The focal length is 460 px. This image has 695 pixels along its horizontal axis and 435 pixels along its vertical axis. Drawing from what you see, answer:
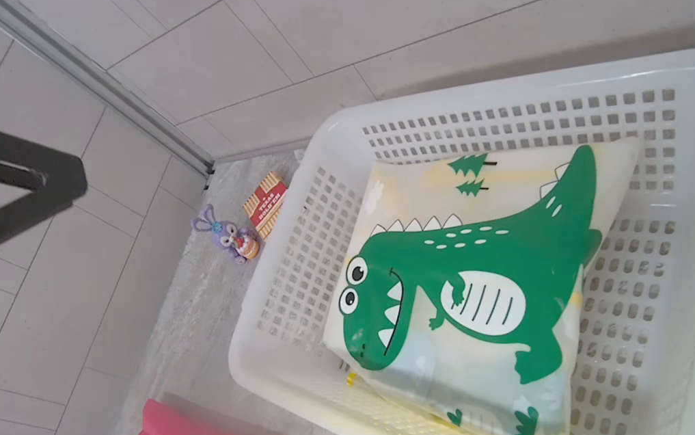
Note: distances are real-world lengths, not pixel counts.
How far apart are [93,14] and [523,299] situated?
0.630 m

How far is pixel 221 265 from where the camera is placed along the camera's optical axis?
0.707m

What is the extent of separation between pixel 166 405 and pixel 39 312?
23.8cm

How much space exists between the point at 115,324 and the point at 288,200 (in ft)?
1.534

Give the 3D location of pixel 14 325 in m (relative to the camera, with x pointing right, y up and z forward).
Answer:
(-0.483, -0.148, 0.651)

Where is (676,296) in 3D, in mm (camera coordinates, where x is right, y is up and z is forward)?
(229, -53, 313)

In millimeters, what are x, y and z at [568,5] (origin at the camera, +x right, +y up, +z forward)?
(186, 161, 416)

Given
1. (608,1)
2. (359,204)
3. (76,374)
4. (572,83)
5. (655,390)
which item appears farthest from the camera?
(76,374)

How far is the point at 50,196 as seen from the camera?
227 millimetres

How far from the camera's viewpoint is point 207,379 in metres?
0.604

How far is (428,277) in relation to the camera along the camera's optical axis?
1.236 feet

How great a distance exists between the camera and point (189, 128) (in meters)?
0.810

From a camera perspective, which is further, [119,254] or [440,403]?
[119,254]

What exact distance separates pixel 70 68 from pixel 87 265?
275 millimetres

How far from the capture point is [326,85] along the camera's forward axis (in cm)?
60.2

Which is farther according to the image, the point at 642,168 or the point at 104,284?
the point at 104,284

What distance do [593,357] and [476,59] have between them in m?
0.294

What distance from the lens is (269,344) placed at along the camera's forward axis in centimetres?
43.6

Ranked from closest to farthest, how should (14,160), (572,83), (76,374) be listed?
(14,160) < (572,83) < (76,374)

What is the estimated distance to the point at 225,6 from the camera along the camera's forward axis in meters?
0.550

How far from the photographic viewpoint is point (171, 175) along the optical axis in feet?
2.796

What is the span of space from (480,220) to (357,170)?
169 mm

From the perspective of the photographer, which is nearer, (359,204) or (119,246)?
(359,204)
